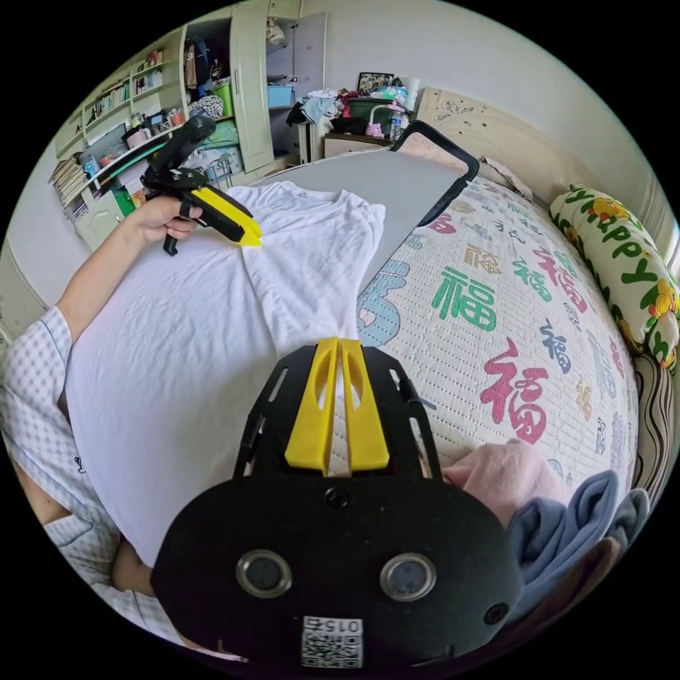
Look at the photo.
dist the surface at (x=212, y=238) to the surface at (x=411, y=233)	38.5 centimeters
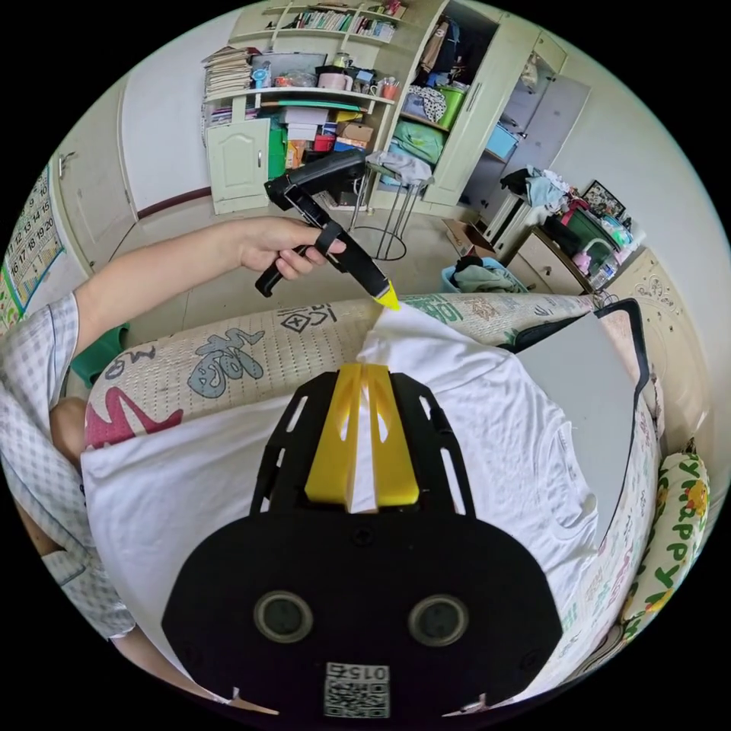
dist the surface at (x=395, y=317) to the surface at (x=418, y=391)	20.8 centimeters
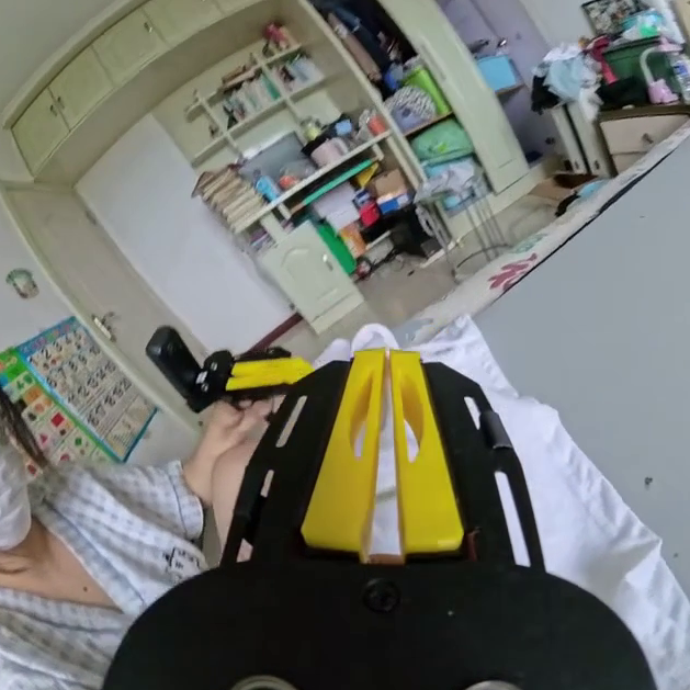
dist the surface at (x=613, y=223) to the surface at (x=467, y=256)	163.2 centimeters
